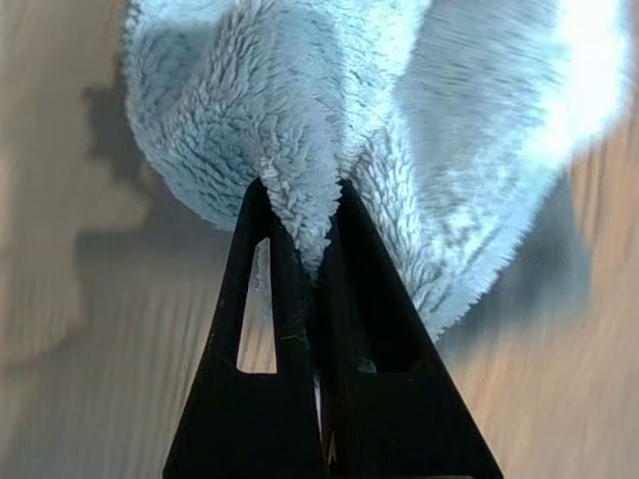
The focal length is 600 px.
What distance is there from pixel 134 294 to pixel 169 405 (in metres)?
0.060

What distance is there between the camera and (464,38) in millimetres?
182

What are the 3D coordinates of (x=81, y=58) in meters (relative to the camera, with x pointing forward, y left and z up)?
(0.174, 0.073, 0.056)

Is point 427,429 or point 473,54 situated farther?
point 473,54

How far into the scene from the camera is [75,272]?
0.212 meters

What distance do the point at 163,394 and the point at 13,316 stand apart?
0.071 meters

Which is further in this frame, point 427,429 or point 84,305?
point 84,305

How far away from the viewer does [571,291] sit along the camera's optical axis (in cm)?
26.0

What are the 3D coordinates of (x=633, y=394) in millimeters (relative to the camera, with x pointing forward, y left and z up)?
(302, -147, -73)

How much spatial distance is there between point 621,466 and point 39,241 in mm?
307

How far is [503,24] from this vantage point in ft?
0.606

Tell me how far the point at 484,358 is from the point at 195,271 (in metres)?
0.134

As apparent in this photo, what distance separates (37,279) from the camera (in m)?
0.210

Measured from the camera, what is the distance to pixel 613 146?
228 mm

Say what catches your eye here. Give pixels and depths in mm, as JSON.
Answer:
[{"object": "cloth", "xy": [284, 65], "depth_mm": 130}]

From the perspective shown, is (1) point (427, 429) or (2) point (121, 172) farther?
(2) point (121, 172)

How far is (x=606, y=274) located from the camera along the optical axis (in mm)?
259

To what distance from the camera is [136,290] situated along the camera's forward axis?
22.2cm
